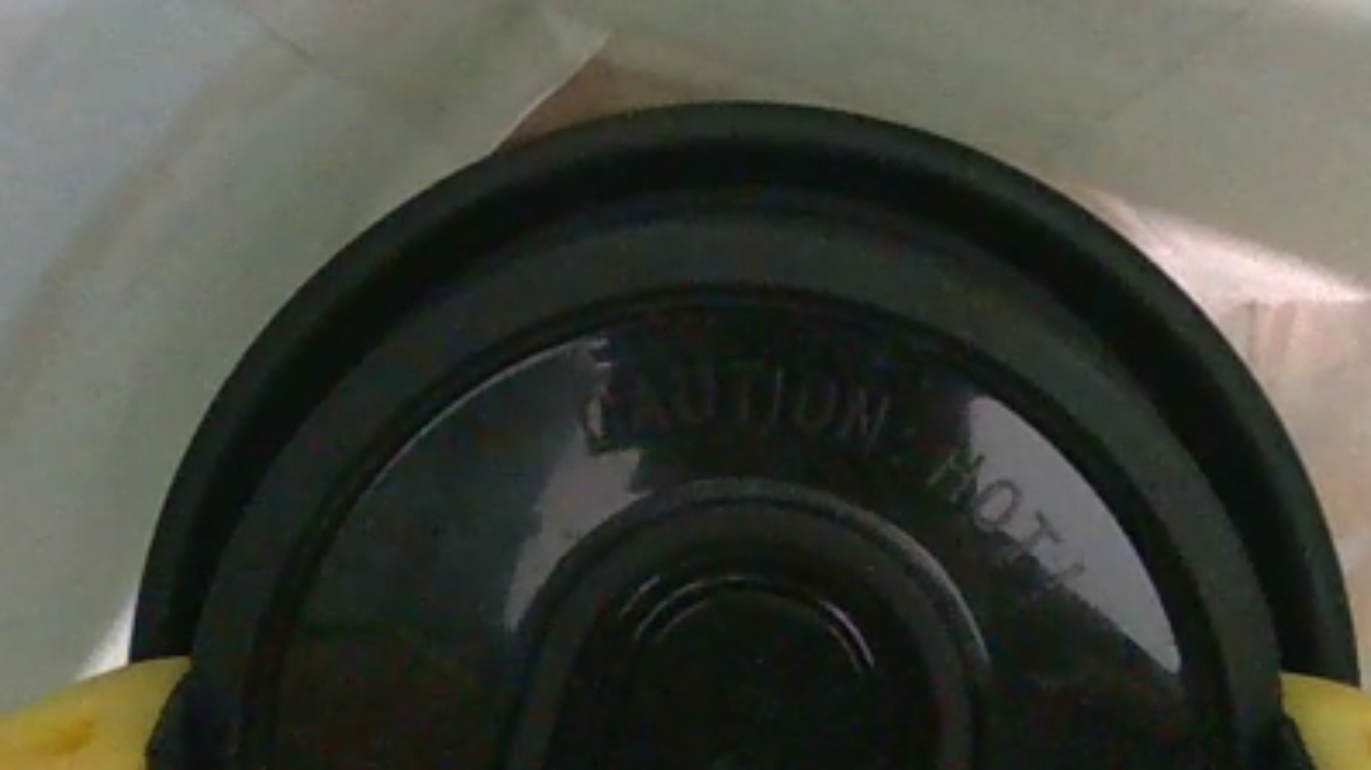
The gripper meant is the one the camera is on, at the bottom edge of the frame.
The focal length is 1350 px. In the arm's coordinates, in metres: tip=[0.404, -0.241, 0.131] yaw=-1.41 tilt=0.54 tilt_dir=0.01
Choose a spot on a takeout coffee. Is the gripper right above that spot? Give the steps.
Takeout coffee: at (744, 643)
Where the gripper would land: (726, 754)
Offset right in the picture ≈ 0.000 m
Offset up in the picture ≈ 0.010 m
Picture right, in the arm's axes = (cos(yaw), sin(yaw)) = (cos(-1.41), sin(-1.41)) = (0.160, -0.987)
Picture up, in the arm's axes = (-sin(yaw), cos(yaw)) = (0.987, 0.160)
Move = offset right · picture right + offset up · picture up = 0.000 · (0.160, -0.987) + 0.010 · (0.987, 0.160) = (0.010, 0.002) m
Target = tip + move = (0.404, -0.241) + (0.010, 0.002) = (0.414, -0.239) m
Length of the move = √(0.010² + 0.002²) = 0.010 m
Lined up (within 0.02 m)? 0.010 < 0.02, so yes
